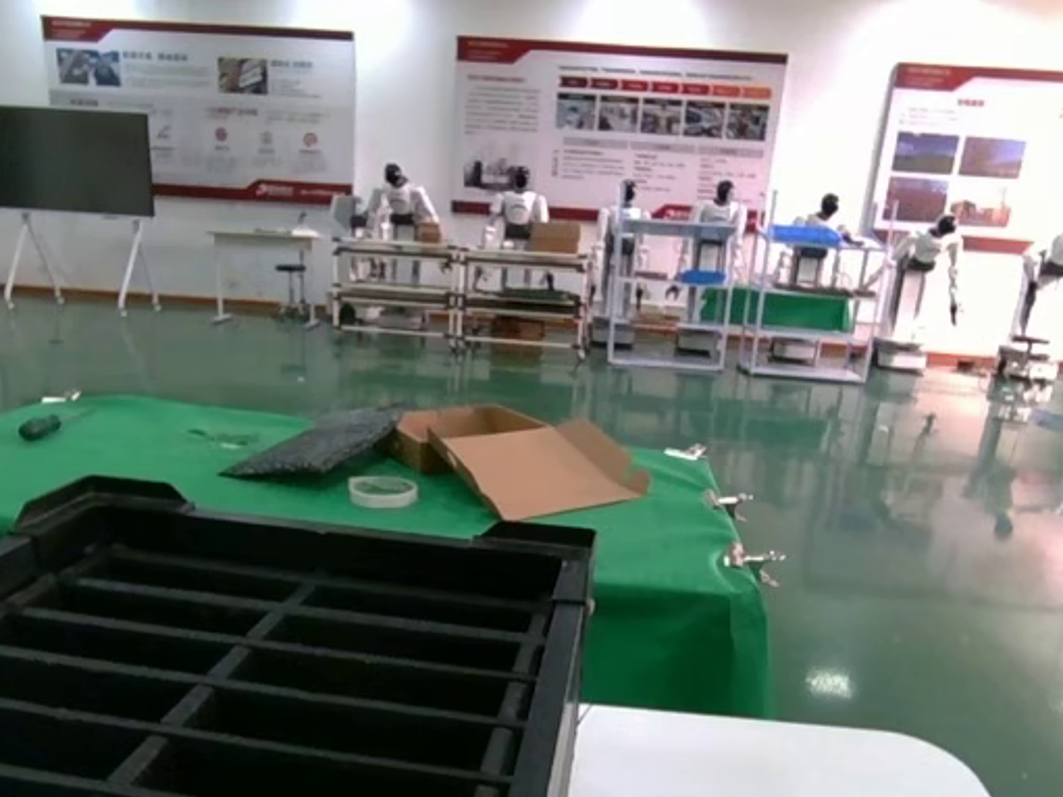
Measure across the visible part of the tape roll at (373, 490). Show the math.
Real size ≈ 8.7 cm
Opposite edges: (350, 493), (417, 493)
Size in pixels = 417 - 350 = 67 px
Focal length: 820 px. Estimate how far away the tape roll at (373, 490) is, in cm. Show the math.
Depth = focal length * real size / size in pixels = 820 * 8.7 / 67 = 106.5 cm
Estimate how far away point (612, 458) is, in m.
1.247
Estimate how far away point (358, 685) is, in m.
0.399
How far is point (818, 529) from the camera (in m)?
3.390
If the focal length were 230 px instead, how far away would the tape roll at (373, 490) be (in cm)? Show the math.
Depth = focal length * real size / size in pixels = 230 * 8.7 / 67 = 29.9 cm
